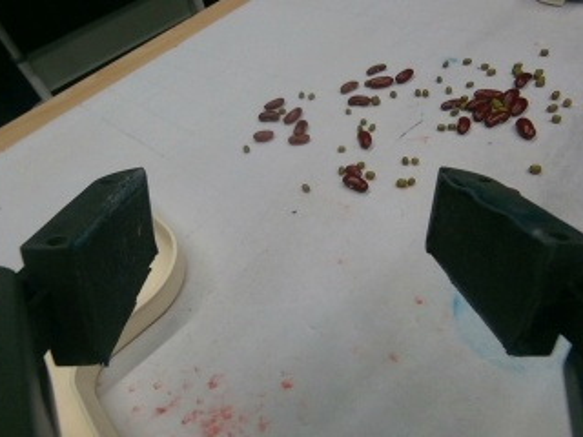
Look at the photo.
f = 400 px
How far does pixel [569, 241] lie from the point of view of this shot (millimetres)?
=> 74 millimetres.
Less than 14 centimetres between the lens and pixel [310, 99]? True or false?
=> False.
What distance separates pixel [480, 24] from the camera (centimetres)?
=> 33.0 centimetres.
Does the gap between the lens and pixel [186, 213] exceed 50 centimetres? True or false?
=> False.
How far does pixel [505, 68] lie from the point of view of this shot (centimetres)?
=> 28.3 centimetres.
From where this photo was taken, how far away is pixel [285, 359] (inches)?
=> 6.8 inches.
